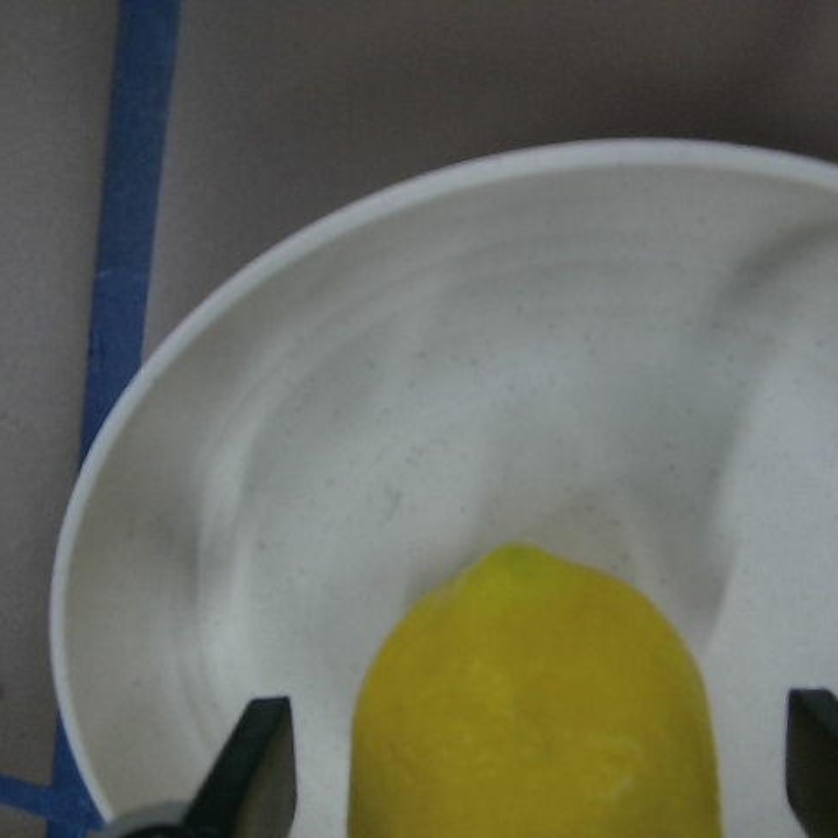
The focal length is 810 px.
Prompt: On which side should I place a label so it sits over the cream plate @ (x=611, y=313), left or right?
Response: right

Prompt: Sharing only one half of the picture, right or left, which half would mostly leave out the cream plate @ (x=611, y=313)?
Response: left

